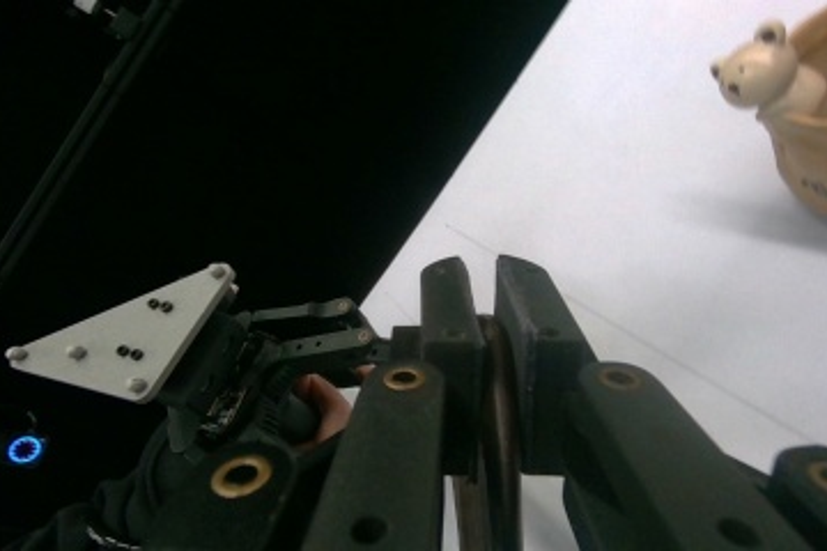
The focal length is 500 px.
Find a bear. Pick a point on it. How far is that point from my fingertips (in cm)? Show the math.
Where the fingertips would meet: pixel (472, 313), depth ≈ 11.2 cm
Bear: pixel (763, 76), depth ≈ 18.9 cm
Forward = object depth - fingertip depth = 18.9 - 11.2 = 7.7 cm
Right of the fingertips ≈ 11.8 cm
Down from the fingertips ≈ -8.5 cm
Straight-line distance = sqrt(forward^2 + right^2 + down^2) = sqrt(7.7^2 + 11.8^2 + (-8.5)^2) = 16.5 cm
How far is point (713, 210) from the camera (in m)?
0.291
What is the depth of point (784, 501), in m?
0.055
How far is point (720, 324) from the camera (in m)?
0.257
